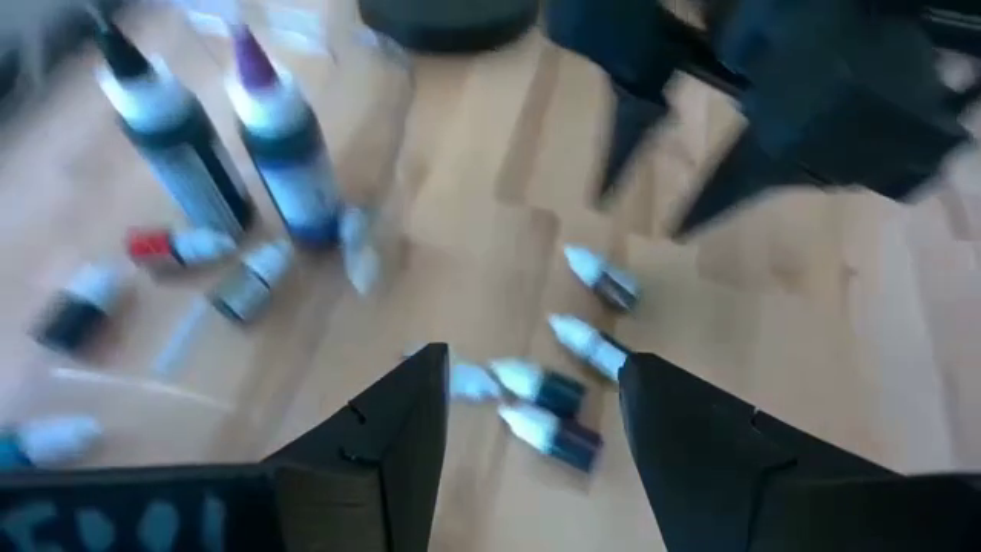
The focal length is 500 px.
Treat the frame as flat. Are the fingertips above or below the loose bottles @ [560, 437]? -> above
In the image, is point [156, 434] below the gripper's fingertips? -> yes
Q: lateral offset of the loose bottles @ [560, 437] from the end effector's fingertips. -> 1.9 centimetres to the right
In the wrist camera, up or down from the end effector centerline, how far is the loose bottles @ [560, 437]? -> 8.8 centimetres down
